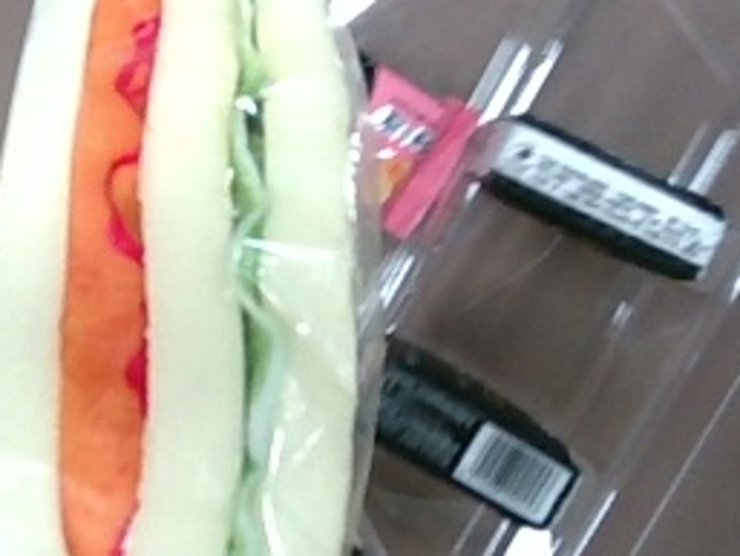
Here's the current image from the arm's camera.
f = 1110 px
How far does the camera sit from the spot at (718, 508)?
About 51.0 cm.

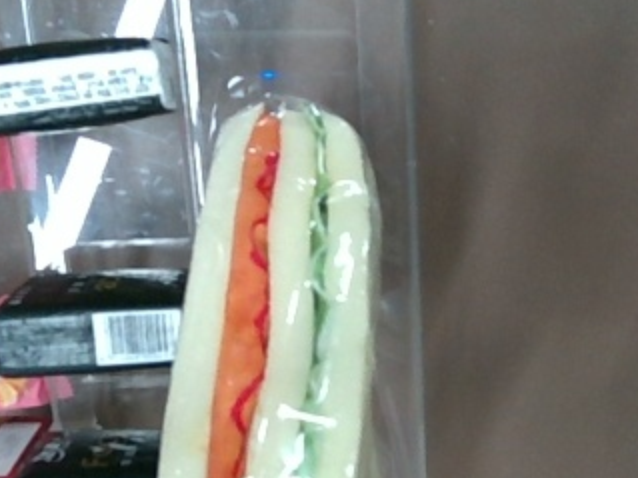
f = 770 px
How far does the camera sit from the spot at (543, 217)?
About 42.1 cm.

